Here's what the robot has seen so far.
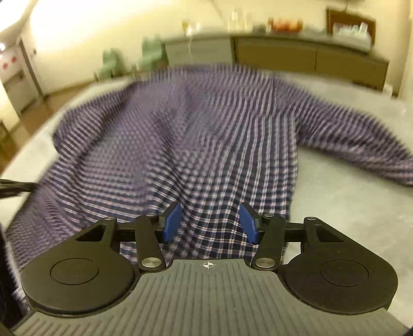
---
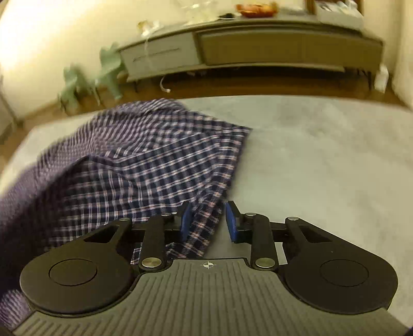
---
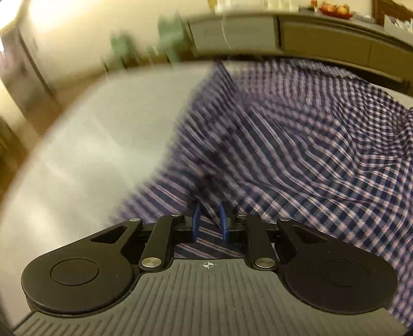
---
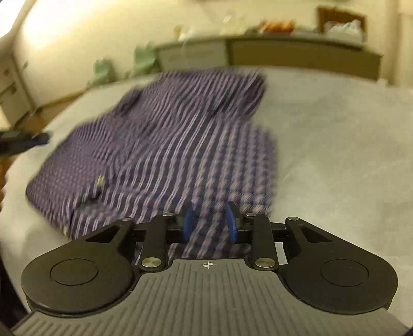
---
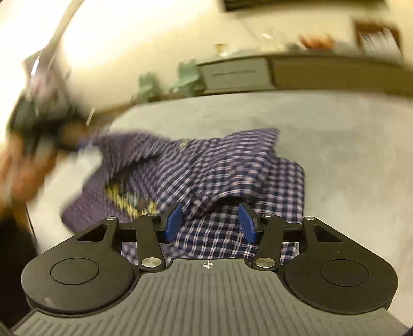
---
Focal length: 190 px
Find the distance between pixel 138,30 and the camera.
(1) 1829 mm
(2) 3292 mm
(1)

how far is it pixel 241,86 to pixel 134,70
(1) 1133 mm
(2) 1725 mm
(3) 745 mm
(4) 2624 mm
(2)

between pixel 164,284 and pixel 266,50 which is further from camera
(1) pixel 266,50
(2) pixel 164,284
(1)

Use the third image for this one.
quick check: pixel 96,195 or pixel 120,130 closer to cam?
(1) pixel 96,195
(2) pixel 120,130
(1)

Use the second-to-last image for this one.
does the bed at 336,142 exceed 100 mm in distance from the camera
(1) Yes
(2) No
(1)

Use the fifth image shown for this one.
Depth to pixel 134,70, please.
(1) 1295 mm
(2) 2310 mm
(2)

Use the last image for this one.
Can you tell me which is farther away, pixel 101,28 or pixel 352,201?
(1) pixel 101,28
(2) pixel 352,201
(1)

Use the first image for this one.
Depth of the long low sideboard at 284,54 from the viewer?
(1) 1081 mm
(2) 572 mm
(1)

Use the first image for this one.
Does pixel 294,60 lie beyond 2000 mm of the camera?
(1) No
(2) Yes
(1)

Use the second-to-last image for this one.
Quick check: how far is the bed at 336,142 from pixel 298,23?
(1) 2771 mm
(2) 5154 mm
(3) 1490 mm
(3)

